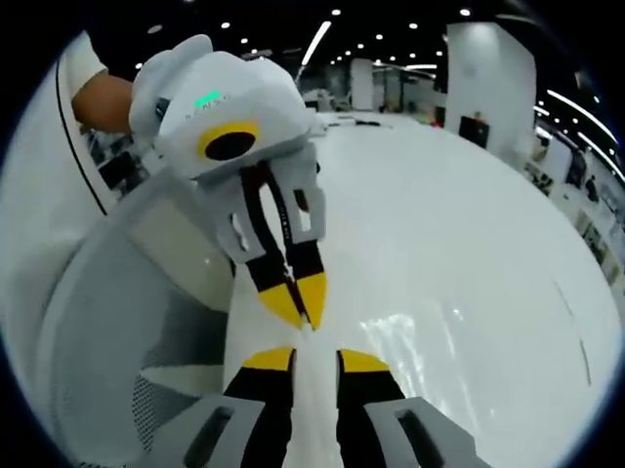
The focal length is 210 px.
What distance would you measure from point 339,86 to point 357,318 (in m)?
4.978

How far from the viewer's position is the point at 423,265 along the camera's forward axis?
0.827ft

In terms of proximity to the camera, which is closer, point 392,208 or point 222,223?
point 222,223

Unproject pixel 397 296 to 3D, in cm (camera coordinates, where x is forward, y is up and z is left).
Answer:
(22.2, -5.7, -9.8)

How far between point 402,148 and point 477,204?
36.8 centimetres

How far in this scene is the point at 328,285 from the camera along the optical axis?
0.242 m

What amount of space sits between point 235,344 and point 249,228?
5.19 inches

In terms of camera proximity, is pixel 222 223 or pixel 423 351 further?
pixel 423 351

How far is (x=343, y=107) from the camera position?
389.2 centimetres

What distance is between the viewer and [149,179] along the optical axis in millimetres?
207

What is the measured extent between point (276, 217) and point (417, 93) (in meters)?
4.575

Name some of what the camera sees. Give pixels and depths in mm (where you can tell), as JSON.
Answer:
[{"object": "bag", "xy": [410, 324], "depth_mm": 196}, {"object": "chair", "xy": [127, 322]}, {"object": "white table", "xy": [469, 223], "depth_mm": 314}]

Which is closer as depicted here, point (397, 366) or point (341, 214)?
point (397, 366)

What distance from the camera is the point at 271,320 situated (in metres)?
0.211

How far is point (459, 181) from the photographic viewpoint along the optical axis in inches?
17.41

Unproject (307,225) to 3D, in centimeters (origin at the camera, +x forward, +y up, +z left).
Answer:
(32.3, 3.5, 1.0)

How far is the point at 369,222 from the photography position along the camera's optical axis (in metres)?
0.322

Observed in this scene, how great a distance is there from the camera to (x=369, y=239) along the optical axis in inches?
11.62
